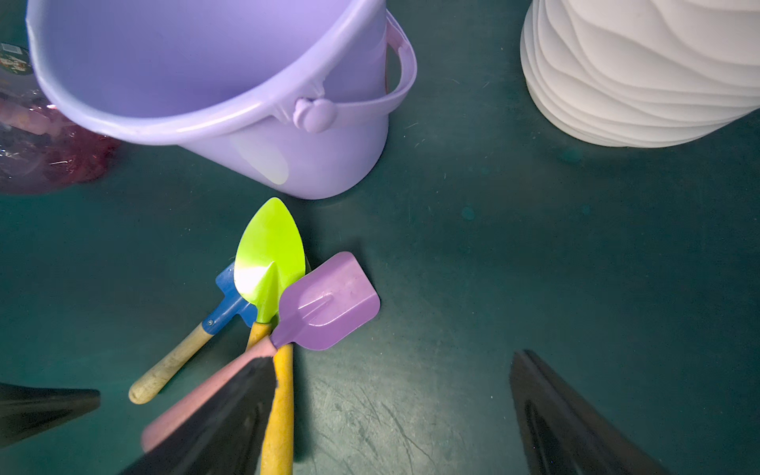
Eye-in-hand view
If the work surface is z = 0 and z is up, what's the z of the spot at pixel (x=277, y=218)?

It's 3.4 cm up.

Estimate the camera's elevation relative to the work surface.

It's 26.9 cm up.

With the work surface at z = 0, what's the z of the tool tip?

The tips are 16.5 cm up.

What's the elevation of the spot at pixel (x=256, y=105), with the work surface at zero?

It's 17.8 cm up.

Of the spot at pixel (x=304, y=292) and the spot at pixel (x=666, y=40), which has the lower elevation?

The spot at pixel (x=304, y=292) is lower.

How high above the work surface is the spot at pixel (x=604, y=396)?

Its height is 0.0 cm.

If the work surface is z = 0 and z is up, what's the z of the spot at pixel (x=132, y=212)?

It's 0.0 cm up.

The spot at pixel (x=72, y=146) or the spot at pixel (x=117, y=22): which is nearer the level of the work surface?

The spot at pixel (x=72, y=146) is lower.

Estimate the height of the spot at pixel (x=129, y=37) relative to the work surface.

Its height is 14.2 cm.

